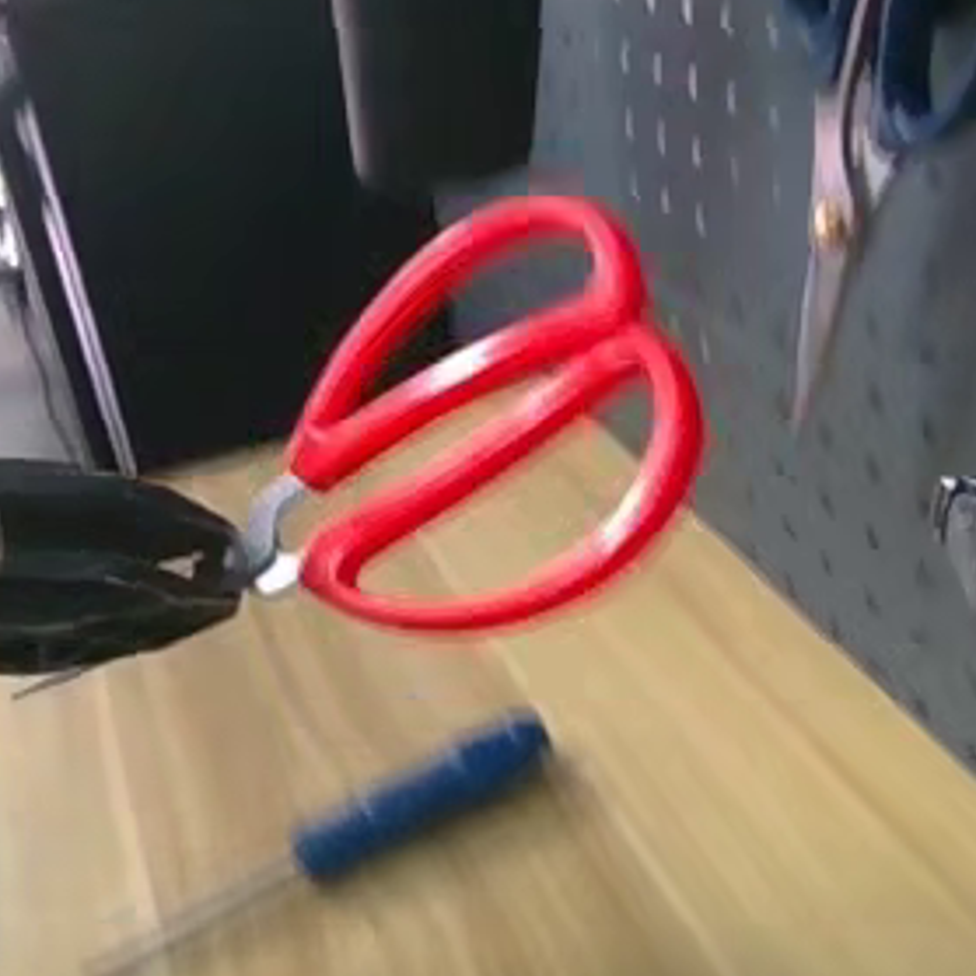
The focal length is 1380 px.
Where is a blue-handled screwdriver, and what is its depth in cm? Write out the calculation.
Position in the image: (505, 753)
Endpoints: (93, 962), (546, 735)
Apparent size = √((546 - 93)² + (962 - 735)²) = 507 px
Actual size ≈ 15.3 cm
Depth = focal length × actual size / apparent size = 1380 × 15.3 / 507 = 41.6 cm
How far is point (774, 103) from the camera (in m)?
0.39
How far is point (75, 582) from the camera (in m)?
0.32
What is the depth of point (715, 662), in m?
0.47
